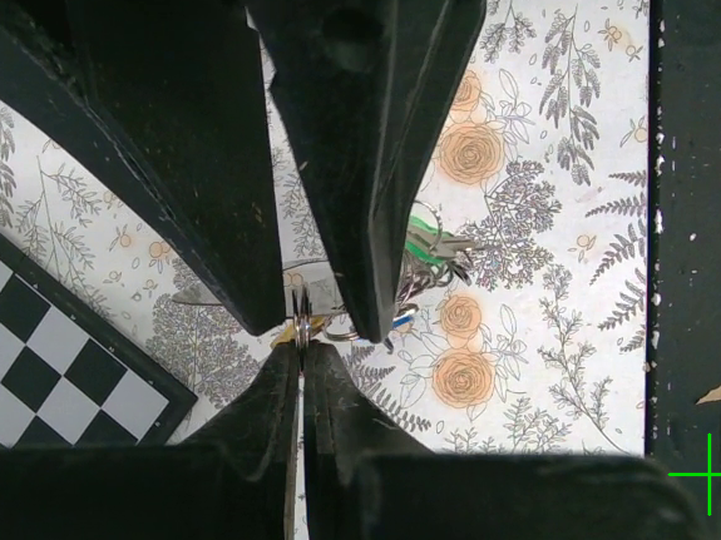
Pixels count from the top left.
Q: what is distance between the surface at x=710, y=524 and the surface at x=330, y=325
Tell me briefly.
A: Straight line: 27.1cm.
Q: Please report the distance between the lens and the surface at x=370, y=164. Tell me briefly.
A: It's 8.3cm away.
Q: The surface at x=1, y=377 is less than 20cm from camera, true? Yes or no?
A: No.
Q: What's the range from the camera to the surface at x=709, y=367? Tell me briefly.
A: Approximately 34.9cm.
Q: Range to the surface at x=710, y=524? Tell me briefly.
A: The depth is 35.1cm.
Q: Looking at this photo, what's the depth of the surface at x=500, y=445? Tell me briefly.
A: Looks like 35.9cm.
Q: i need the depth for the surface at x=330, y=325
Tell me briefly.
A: The depth is 36.5cm.
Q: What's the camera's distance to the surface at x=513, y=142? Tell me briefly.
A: That's 35.5cm.
